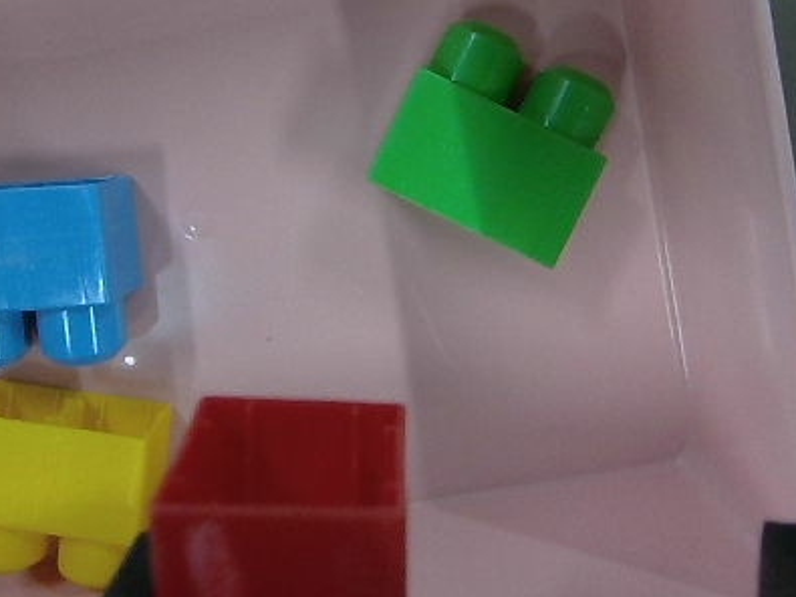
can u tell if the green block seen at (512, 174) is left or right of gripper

Looks like right.

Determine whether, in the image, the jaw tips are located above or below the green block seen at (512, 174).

In the image, the jaw tips are below the green block seen at (512, 174).

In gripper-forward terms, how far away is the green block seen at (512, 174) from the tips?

Around 12.3cm forward.

